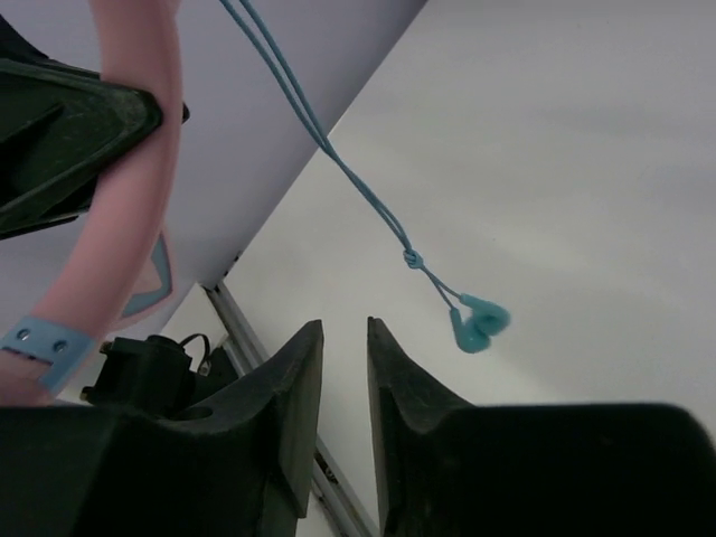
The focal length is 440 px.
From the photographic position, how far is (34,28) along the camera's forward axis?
0.521 m

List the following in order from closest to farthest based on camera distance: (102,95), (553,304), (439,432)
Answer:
(439,432)
(102,95)
(553,304)

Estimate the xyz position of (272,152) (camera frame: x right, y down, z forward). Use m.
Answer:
(-0.143, -0.194, 0.718)

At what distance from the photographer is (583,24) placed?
0.435m

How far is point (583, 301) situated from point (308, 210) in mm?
398

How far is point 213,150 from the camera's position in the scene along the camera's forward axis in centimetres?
67.3

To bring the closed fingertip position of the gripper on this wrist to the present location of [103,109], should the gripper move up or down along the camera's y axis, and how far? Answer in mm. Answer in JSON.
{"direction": "up", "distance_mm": 78}

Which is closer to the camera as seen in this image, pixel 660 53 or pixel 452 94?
pixel 660 53

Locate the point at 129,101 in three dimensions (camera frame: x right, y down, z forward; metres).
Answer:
(-0.083, -0.061, 0.157)

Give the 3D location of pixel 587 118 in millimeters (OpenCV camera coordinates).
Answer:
(197, -133, 379)

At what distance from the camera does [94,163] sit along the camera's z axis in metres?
0.165

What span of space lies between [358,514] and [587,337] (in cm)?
22.1

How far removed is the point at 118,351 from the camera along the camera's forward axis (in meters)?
0.426

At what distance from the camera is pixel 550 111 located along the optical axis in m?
0.411

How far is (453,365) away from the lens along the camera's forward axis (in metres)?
0.356

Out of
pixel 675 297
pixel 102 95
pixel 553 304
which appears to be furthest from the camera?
pixel 553 304

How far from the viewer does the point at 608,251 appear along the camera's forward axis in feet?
1.031

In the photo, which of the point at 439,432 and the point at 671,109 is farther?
the point at 671,109

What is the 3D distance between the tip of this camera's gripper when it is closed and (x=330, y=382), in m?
0.304

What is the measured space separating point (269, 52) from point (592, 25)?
44.3cm

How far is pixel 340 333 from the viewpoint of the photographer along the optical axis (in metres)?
0.461

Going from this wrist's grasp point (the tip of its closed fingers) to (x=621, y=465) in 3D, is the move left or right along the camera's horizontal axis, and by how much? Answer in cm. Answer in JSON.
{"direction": "right", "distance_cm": 2.3}

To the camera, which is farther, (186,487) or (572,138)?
(572,138)

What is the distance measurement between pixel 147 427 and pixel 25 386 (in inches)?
5.98

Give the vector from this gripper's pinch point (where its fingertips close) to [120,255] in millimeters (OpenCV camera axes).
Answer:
(-88, -25, 21)

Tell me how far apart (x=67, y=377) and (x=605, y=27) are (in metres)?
0.502

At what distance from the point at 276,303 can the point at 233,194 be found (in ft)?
0.801
